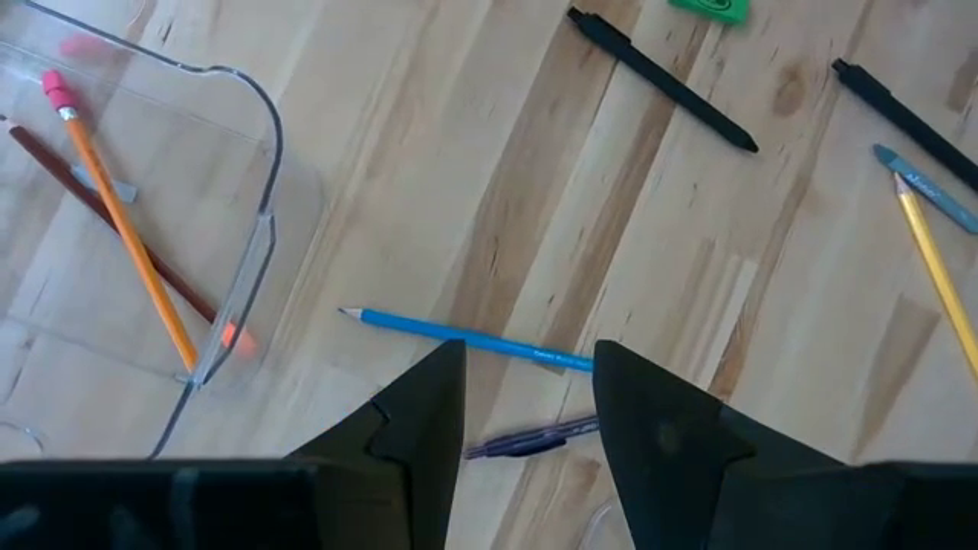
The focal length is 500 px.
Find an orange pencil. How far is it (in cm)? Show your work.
Location: (55, 89)
Edge pixels: (47, 71), (195, 360)
Size in the image = sqrt((195 - 47)**2 + (360 - 71)**2) = 325 px
Actual size ~ 18.7 cm
Distance from the camera = focal length * actual size / size in the image = 500 * 18.7 / 325 = 28.8 cm
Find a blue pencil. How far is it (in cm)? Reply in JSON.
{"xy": [375, 318], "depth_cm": 29.2}
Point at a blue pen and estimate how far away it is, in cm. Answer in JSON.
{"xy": [894, 162], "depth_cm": 31.9}
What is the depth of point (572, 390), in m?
0.305
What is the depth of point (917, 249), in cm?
32.2
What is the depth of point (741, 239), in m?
0.314
